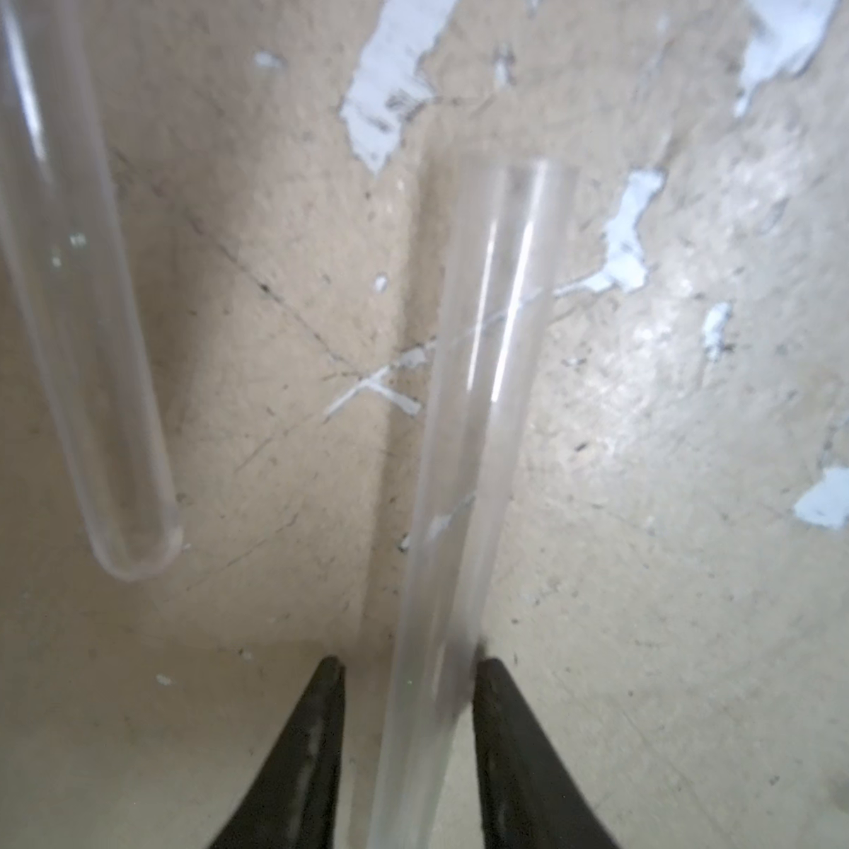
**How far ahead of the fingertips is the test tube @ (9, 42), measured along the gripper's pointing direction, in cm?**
1.7 centimeters

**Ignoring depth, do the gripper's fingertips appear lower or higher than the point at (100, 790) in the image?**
higher

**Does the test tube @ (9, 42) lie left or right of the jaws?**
left

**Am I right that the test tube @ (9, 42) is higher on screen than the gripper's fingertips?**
yes

